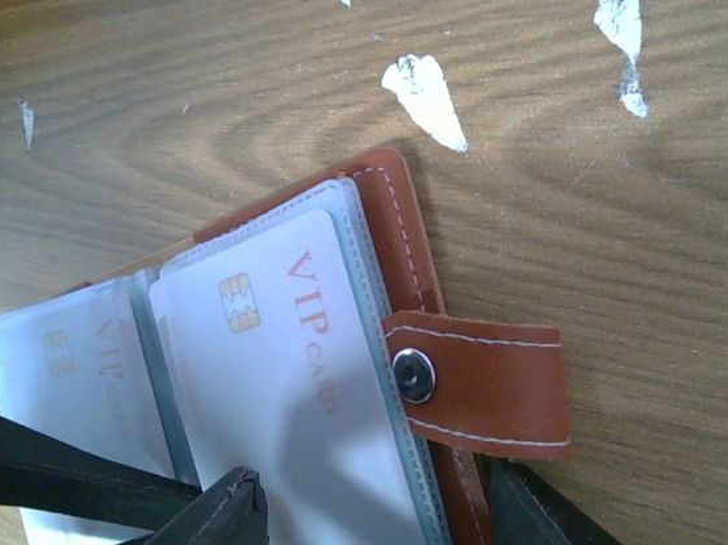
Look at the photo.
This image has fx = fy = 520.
If the card holder at pixel (496,403) must leave the photo by the nearest side, which way does it travel, left or right?
right
Where, right or left, would the card holder at pixel (496,403) be in a top-bottom flipped copy of the picture?
right
